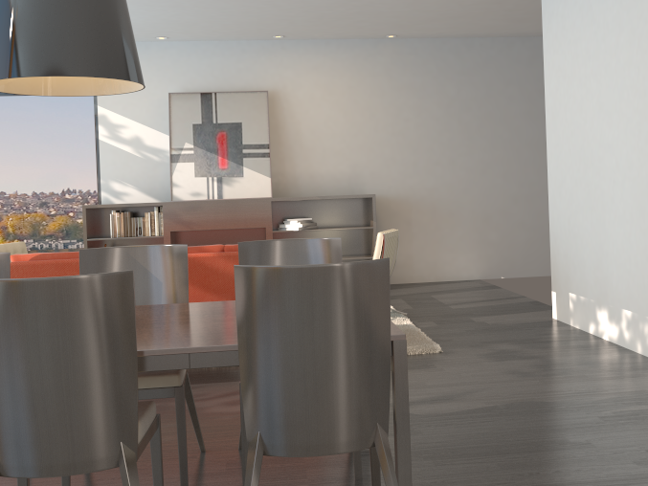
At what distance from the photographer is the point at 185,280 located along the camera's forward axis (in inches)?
153

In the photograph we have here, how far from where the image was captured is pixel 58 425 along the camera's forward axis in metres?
2.49

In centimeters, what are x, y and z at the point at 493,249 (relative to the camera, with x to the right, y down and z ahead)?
(221, 8, 1097)

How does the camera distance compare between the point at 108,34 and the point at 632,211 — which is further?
the point at 632,211

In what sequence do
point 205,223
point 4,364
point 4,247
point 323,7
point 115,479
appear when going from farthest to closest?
point 205,223 → point 323,7 → point 4,247 → point 115,479 → point 4,364

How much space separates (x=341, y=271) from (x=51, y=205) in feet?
28.9

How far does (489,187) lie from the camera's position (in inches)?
430

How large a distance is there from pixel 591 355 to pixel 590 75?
7.03 ft

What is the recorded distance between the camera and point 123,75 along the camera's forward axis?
3047 millimetres

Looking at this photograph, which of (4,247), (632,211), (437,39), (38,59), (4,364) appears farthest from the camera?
(437,39)

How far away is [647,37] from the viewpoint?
211 inches

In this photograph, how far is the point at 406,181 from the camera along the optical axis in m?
10.8

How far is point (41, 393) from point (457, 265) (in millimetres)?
8837

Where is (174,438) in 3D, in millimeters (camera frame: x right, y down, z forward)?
(-729, 958, 4272)

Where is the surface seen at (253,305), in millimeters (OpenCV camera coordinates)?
(-207, 184, 2532)

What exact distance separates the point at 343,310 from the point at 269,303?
0.22 m

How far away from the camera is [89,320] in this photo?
2.46 m

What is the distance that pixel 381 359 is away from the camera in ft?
8.56

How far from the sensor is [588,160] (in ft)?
21.2

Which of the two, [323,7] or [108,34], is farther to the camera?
[323,7]

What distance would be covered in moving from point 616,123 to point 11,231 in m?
7.54

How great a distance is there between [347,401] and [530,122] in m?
9.00

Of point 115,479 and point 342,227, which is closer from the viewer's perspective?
point 115,479
